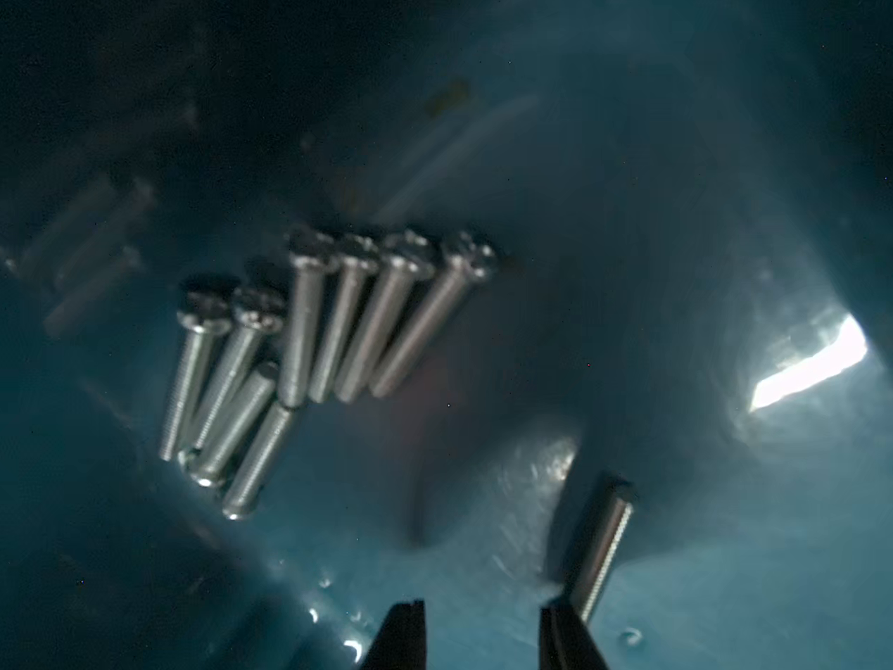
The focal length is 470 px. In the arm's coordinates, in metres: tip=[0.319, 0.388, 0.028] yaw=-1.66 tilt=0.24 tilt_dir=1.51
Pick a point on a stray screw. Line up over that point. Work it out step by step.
Stray screw: at (604, 547)
Spot straight below the gripper: (519, 567)
Gap right in the image ≈ 0.018 m
Gap up in the image ≈ 0.010 m
Image right, in the arm's axes = (cos(yaw), sin(yaw)) = (cos(-1.66), sin(-1.66)) = (-0.089, -0.996)
Image up, in the arm's axes = (-sin(yaw), cos(yaw)) = (0.996, -0.089)
Move = gap right · image right + gap up · image up = 0.018 · (-0.089, -0.996) + 0.010 · (0.996, -0.089) = (0.008, -0.019) m
New position = tip + move = (0.319, 0.388) + (0.008, -0.019) = (0.327, 0.369) m
Length of the move = √(0.008² + (-0.019)²) = 0.021 m
Lined up to begin with (within 0.02 m)? 0.021 ≥ 0.02, so no
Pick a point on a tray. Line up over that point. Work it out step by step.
Tray: at (789, 635)
Spot straight below the gripper: (519, 567)
Gap right in the image ≈ 0.058 m
Gap up in the image ≈ -0.006 m
Image right, in the arm's axes = (cos(yaw), sin(yaw)) = (cos(-1.66), sin(-1.66)) = (-0.089, -0.996)
Image up, in the arm's axes = (-sin(yaw), cos(yaw)) = (0.996, -0.089)
Move = gap right · image right + gap up · image up = 0.058 · (-0.089, -0.996) + (-0.006) · (0.996, -0.089) = (-0.011, -0.057) m
New position = tip + move = (0.319, 0.388) + (-0.011, -0.057) = (0.308, 0.331) m
Length of the move = √((-0.011)² + (-0.057)²) = 0.058 m
Lined up to begin with (within 0.02 m)? 0.058 ≥ 0.02, so no
